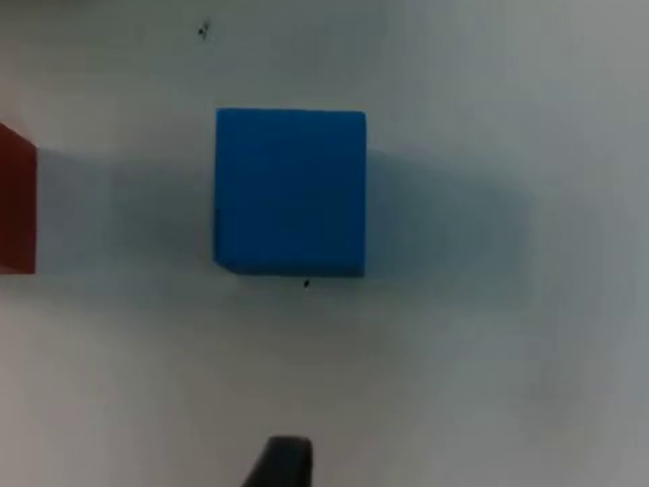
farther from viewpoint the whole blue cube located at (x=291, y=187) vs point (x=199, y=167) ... point (x=199, y=167)
